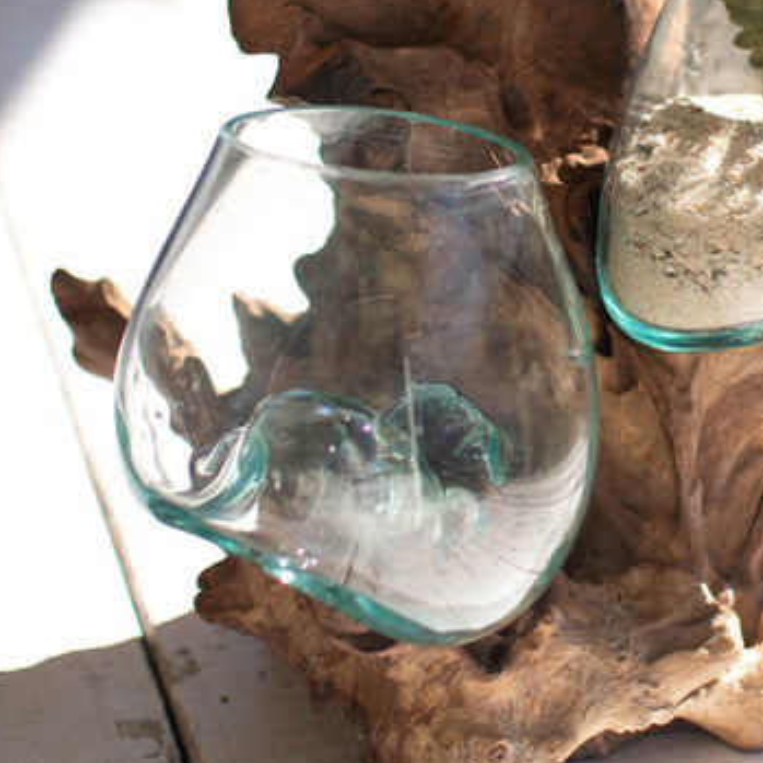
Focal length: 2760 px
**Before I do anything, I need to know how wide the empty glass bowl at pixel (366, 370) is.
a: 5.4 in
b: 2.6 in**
a

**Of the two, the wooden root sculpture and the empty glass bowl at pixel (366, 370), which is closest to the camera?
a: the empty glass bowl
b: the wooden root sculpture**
a

